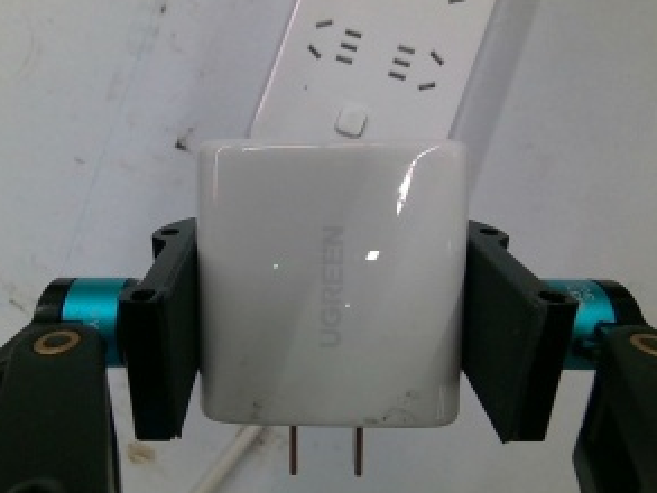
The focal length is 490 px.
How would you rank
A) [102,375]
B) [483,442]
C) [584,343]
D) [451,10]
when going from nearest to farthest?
[102,375] < [584,343] < [451,10] < [483,442]

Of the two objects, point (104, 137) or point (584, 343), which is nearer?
point (584, 343)

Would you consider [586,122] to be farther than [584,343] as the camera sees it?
Yes

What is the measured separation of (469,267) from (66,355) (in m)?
0.07

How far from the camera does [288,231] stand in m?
0.09

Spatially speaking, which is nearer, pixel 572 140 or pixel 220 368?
pixel 220 368

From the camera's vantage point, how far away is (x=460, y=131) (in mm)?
252

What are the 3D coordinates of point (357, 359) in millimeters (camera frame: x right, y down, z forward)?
(5, 22, 95)

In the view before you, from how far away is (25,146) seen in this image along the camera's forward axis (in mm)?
253

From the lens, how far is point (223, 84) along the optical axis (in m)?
0.25

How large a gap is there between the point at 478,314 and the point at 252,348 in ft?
0.14

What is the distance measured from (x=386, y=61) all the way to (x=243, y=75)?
77mm

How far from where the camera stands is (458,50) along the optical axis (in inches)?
8.87

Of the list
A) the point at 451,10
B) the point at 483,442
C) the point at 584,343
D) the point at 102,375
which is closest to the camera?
the point at 102,375

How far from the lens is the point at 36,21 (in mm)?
256

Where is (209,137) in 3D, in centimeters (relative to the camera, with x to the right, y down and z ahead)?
(-6.3, -5.7, 25.3)

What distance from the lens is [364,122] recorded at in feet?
0.73

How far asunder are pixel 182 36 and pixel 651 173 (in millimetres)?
247

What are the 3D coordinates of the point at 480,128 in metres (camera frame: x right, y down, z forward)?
(0.075, -0.059, 0.252)

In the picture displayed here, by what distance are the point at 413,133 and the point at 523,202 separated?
7.0 cm

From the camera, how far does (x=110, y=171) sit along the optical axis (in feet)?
0.83

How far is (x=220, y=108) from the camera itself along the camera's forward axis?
0.25m
